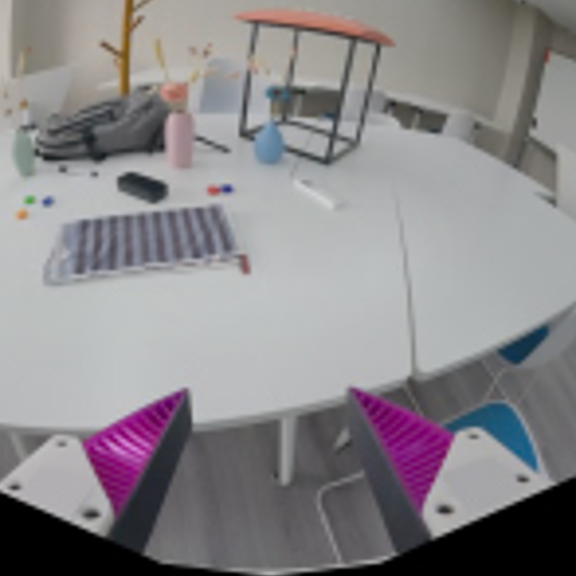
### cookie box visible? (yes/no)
no

### Find a white table. Give the pixel, then the depth in cm.
(303, 291), 55.9 centimetres

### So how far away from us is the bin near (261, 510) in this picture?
no bin in this image

### the depth at the pink bottle?
77.4 centimetres

